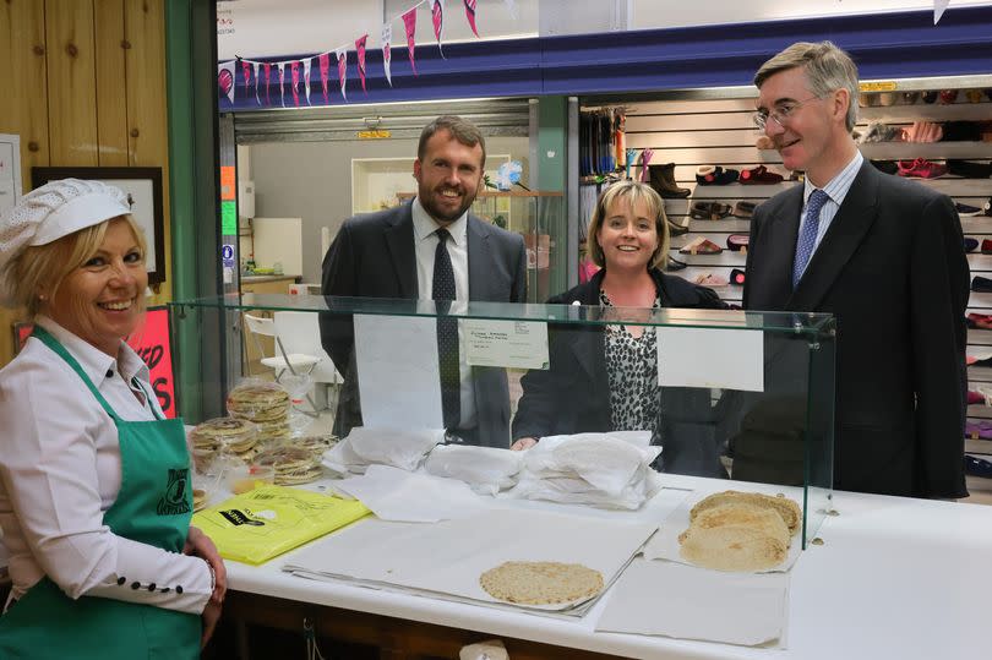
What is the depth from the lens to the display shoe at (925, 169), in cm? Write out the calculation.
Opposite edges: (897, 166), (946, 170)
Actual span parallel to the image plane ≈ 32.7 cm
Span in the image = √((946 − 897)² + (170 − 166)²) = 49 px
Focal length ≈ 940 px
Depth = focal length × actual span / span in the image = 940 × 32.7 / 49 = 627.3 cm
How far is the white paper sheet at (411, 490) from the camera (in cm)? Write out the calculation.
Opposite edges: (332, 483), (483, 510)
Actual span parallel to the image plane ≈ 37.4 cm
Span in the image = √((483 − 332)² + (510 − 483)²) = 153 px
Depth = focal length × actual span / span in the image = 940 × 37.4 / 153 = 229.8 cm
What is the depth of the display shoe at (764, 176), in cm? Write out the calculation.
Opposite edges: (738, 176), (783, 176)
Actual span parallel to the image plane ≈ 31.5 cm
Span in the image = 783 − 738 = 45 px
Depth = focal length × actual span / span in the image = 940 × 31.5 / 45 = 658.0 cm
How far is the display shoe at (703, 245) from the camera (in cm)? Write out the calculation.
Opposite edges: (679, 249), (723, 248)
Actual span parallel to the image plane ≈ 31.2 cm
Span in the image = √((723 − 679)² + (249 − 248)²) = 44 px
Depth = focal length × actual span / span in the image = 940 × 31.2 / 44 = 666.5 cm
